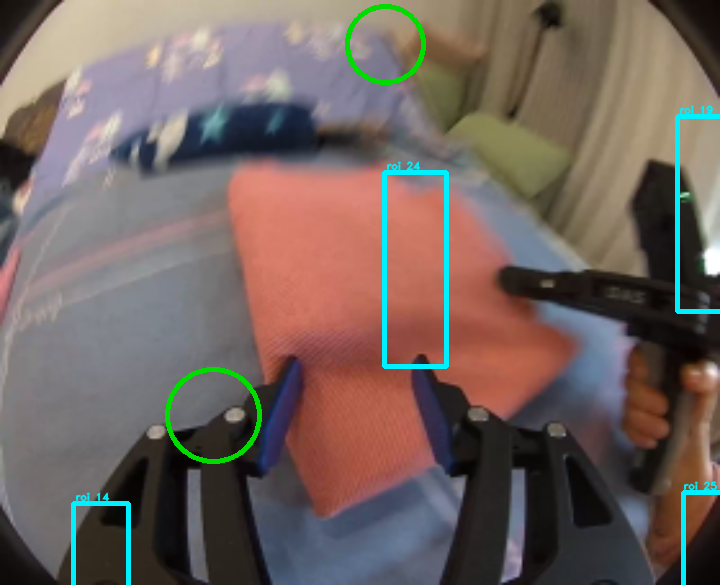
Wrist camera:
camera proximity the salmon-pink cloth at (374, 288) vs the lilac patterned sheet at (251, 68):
The salmon-pink cloth
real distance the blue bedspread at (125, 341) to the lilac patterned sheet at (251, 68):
998 millimeters
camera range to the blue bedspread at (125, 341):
126 millimeters
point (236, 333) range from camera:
150 millimeters
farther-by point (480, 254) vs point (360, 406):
99 millimeters
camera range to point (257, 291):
141 millimeters
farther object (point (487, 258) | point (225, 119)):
Point (225, 119)
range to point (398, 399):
114 millimeters
